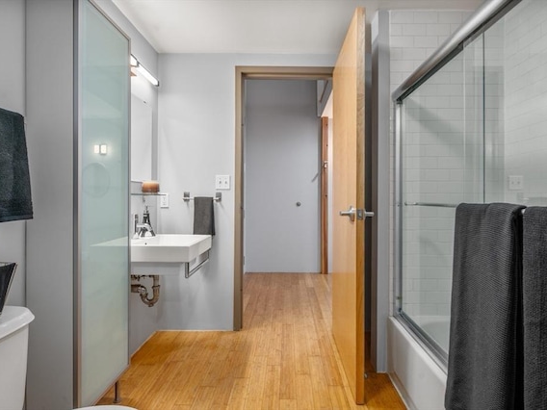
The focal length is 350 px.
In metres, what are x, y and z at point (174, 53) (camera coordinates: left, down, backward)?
(0.78, -1.20, -2.81)

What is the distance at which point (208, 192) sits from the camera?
9.19 ft

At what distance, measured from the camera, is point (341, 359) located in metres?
2.20

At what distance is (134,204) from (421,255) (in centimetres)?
187

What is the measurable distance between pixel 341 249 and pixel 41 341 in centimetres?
160

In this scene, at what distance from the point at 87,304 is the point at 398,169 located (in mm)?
1783

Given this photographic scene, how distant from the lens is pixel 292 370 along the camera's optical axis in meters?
2.14

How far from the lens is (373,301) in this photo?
219cm

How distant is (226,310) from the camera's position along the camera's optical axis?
9.18 ft

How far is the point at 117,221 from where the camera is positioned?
1766mm

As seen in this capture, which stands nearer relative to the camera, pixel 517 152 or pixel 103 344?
pixel 103 344

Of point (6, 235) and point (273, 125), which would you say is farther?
point (273, 125)

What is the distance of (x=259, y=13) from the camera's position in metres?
2.19

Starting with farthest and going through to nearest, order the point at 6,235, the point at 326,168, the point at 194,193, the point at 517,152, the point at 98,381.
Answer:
the point at 326,168 → the point at 194,193 → the point at 517,152 → the point at 98,381 → the point at 6,235

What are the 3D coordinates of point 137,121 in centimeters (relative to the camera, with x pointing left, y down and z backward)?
(96, -59, -251)

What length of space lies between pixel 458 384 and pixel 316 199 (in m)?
3.87

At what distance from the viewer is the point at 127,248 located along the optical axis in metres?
1.89

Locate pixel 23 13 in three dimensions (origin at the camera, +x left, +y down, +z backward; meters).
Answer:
(0.98, -0.75, -1.41)

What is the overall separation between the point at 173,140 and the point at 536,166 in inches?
95.6

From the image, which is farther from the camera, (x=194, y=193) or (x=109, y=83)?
(x=194, y=193)

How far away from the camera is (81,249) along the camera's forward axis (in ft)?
4.78

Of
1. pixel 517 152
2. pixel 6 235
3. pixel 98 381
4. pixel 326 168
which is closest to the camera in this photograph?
pixel 6 235

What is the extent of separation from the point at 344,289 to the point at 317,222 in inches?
107
